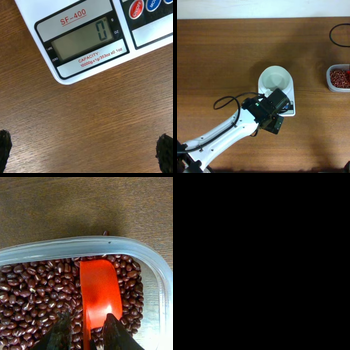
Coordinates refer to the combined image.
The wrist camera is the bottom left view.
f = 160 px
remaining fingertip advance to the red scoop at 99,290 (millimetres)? About 24 mm
